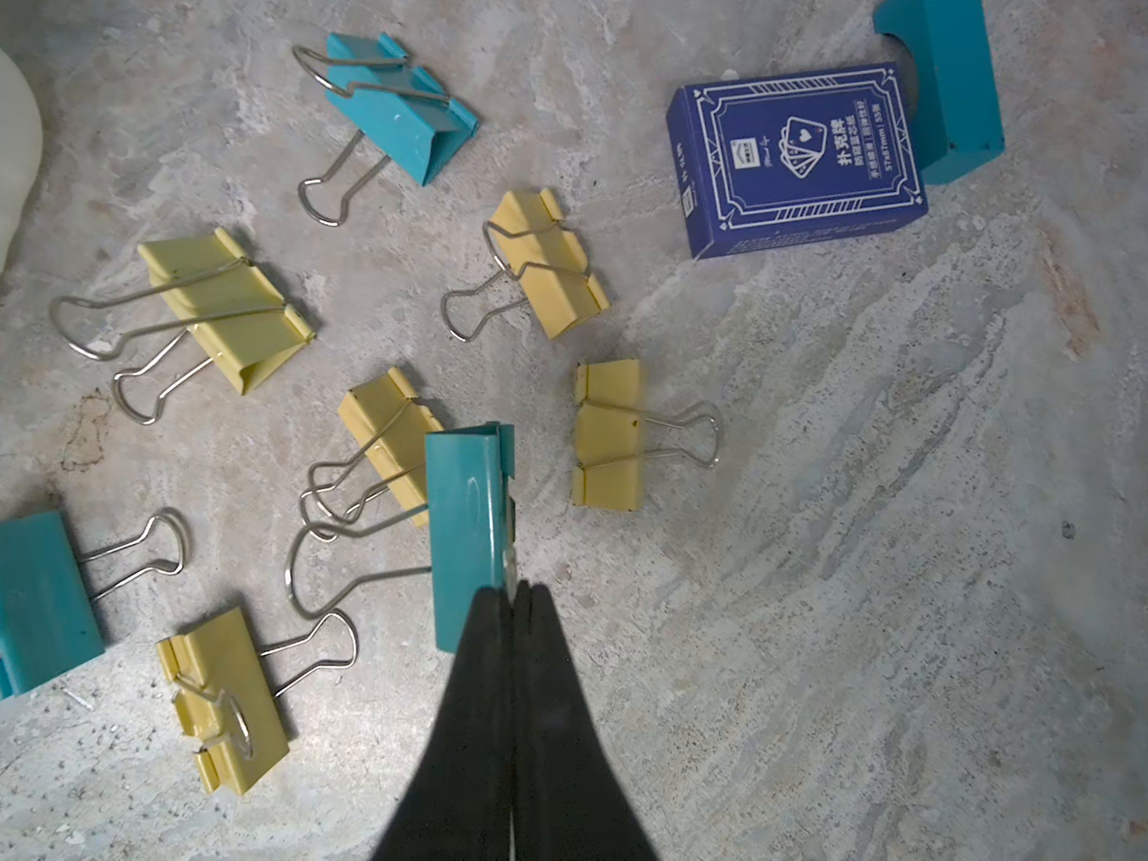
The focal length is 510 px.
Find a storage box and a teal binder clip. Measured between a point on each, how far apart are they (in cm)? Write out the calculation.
Storage box: pixel (791, 149), depth ≈ 19.4 cm
Teal binder clip: pixel (16, 579), depth ≈ 16.3 cm
Offset across the image ≈ 30.2 cm
Depth offset = 19.4 - 16.3 = 3.1 cm
Distance = √(offset across the image² + depth offset²) = √(30.2² + 3.1²) = 30.4 cm
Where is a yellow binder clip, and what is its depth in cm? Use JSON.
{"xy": [610, 428], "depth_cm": 18.8}
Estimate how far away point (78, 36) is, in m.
0.204
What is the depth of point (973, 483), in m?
0.212
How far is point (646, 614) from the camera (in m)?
0.193
